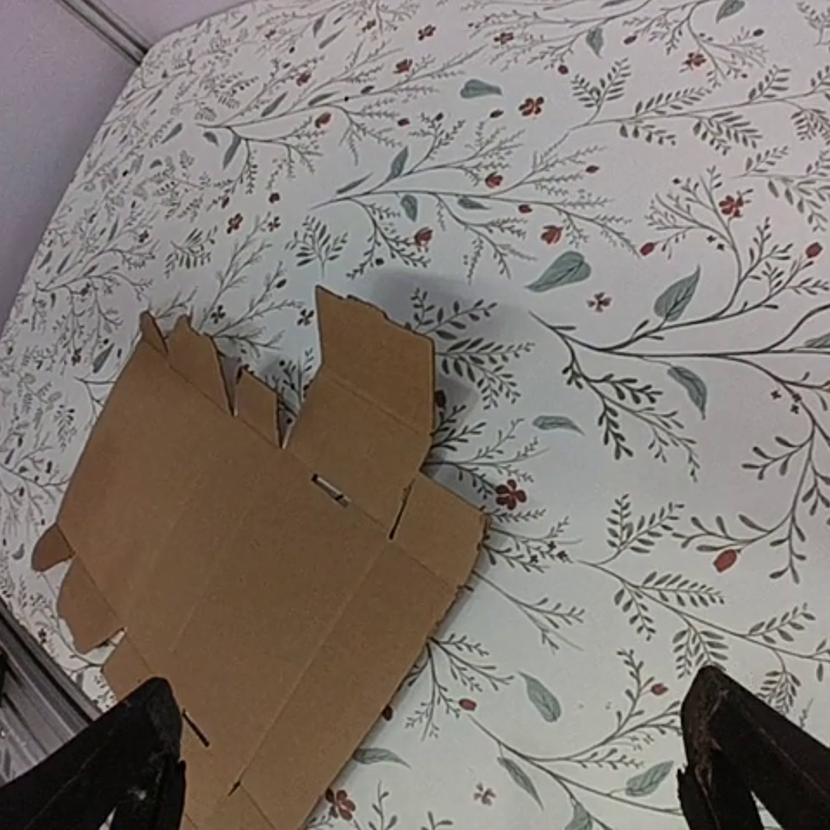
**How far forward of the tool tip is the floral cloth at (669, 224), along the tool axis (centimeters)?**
22.2 cm.

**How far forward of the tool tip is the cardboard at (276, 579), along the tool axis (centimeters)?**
18.2 cm.

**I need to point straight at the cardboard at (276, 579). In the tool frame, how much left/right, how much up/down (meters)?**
Left 0.082 m and down 0.129 m.

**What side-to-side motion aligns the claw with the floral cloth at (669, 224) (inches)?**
Right 4.9 in.

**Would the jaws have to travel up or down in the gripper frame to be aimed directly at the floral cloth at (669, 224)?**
Up.

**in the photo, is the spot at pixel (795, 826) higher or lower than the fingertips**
Lower.

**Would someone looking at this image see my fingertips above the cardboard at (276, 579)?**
No.

